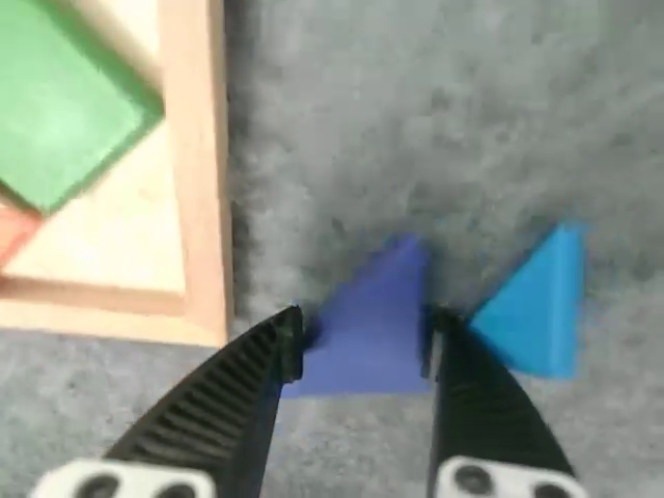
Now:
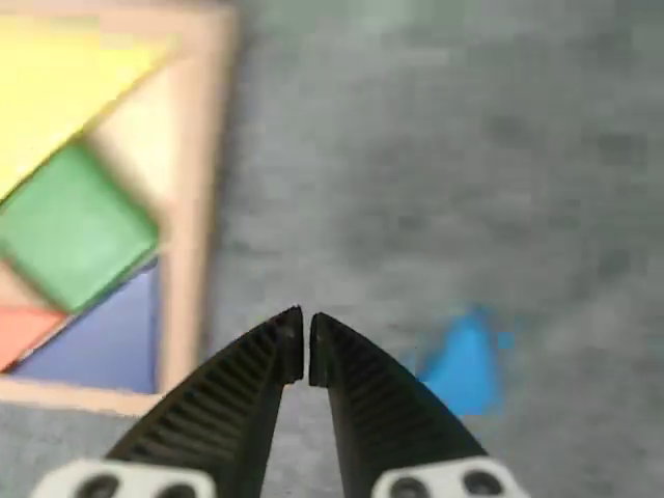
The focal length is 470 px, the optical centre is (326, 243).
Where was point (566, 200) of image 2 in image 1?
out of view
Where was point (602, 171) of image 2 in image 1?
out of view
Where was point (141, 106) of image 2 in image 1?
out of view
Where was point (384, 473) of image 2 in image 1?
on the gripper
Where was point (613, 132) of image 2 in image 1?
out of view
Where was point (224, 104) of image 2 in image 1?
out of view
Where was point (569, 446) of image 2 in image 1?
[621, 421]
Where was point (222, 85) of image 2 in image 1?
out of view
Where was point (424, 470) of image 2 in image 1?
on the gripper
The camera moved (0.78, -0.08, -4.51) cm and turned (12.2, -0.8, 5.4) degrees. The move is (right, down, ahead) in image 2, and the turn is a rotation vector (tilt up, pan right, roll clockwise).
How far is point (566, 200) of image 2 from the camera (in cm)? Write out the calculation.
Same point in image 1: out of view, so can't triangulate
Depth ≈ 13.9 cm
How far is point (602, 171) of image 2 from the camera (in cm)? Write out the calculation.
Same point in image 1: out of view, so can't triangulate
Depth ≈ 13.5 cm
